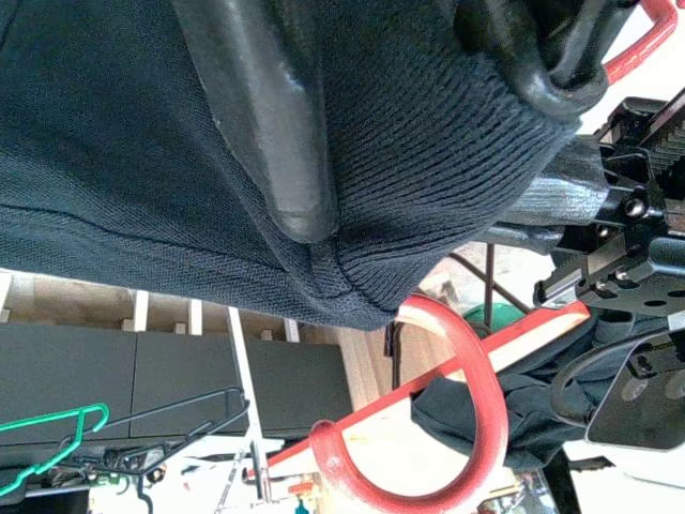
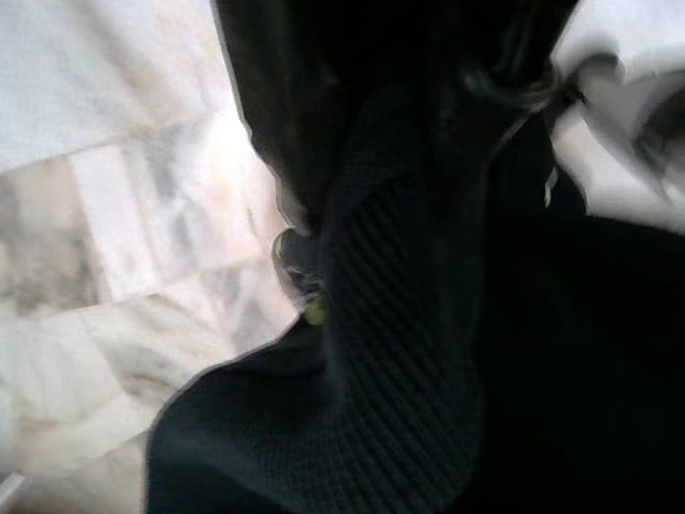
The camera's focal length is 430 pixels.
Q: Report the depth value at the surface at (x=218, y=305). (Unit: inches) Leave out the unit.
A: 33.5
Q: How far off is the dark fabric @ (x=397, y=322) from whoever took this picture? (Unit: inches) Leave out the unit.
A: 2.2
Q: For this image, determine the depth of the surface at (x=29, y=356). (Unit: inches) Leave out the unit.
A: 37.8
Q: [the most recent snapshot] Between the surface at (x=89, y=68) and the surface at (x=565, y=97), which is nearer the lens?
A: surface at (x=565, y=97)
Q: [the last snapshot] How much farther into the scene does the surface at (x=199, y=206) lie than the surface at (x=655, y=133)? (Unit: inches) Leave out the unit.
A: 15.8
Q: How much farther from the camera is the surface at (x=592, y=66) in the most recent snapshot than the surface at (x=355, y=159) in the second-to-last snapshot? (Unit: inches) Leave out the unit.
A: 19.8
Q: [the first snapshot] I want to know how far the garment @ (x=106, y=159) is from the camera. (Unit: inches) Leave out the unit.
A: 4.2
